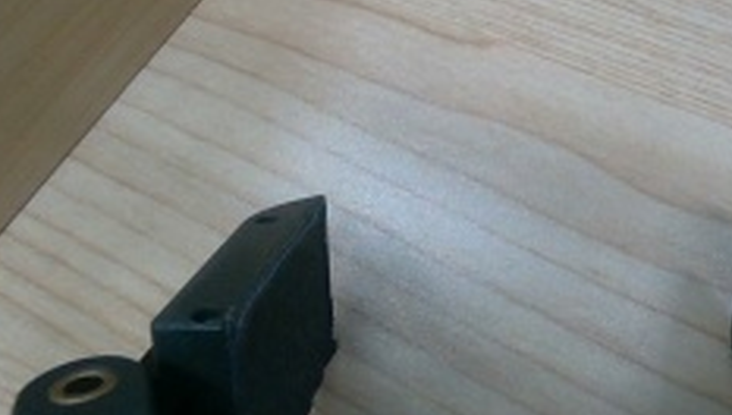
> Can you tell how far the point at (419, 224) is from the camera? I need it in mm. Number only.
114
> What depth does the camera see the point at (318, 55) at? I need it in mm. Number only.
134
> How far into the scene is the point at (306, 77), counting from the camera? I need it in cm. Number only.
13.2
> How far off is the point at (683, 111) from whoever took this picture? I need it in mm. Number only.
118
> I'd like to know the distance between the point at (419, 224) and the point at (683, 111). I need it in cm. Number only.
5.3
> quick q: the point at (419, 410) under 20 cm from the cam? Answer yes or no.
yes
